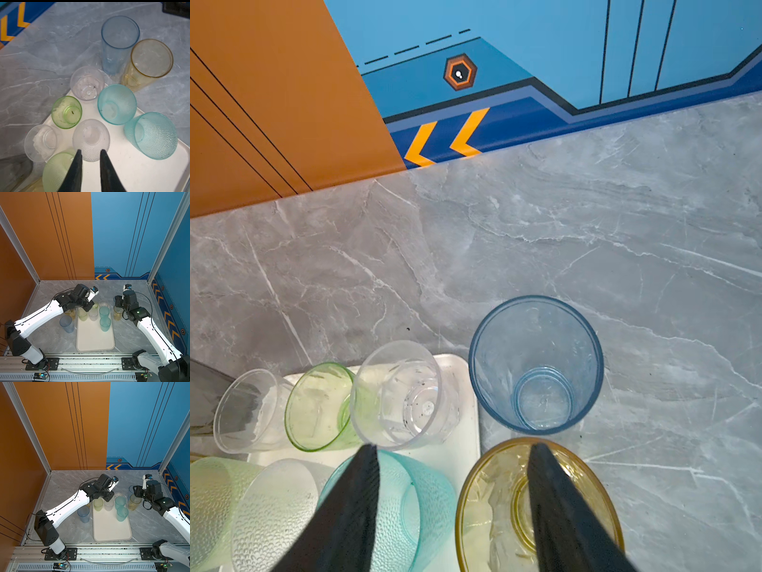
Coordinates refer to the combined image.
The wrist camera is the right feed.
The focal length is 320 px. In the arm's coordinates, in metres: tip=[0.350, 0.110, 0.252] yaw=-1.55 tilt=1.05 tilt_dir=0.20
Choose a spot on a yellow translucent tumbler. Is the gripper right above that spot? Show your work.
Yellow translucent tumbler: pixel (496, 506)
Spot straight below the gripper: (510, 472)
Error right in the image ≈ -0.009 m
Error up in the image ≈ -0.016 m
Image right, in the arm's axes = (cos(yaw), sin(yaw)) = (cos(-1.55), sin(-1.55)) = (0.021, -1.000)
Image up, in the arm's axes = (-sin(yaw), cos(yaw)) = (1.000, 0.021)
Move = error right × image right + error up × image up = -0.009 × (0.021, -1.000) + (-0.016) × (1.000, 0.021) = (-0.016, 0.009) m
New position = tip + move = (0.350, 0.110) + (-0.016, 0.009) = (0.334, 0.119) m
Length of the move = √((-0.016)² + 0.009²) = 0.018 m
Lined up (within 0.02 m)? 0.018 < 0.02, so yes
